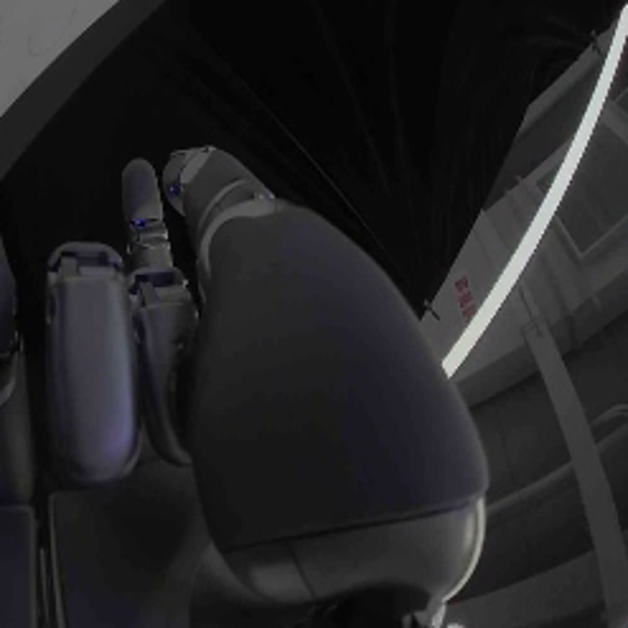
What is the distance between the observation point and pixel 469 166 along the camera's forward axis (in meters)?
0.977

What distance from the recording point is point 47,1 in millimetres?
144

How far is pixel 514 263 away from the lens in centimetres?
145.6

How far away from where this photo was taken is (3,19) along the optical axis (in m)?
0.113

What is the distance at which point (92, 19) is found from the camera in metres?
0.227

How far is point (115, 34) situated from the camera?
309 millimetres

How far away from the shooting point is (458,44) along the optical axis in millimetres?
828
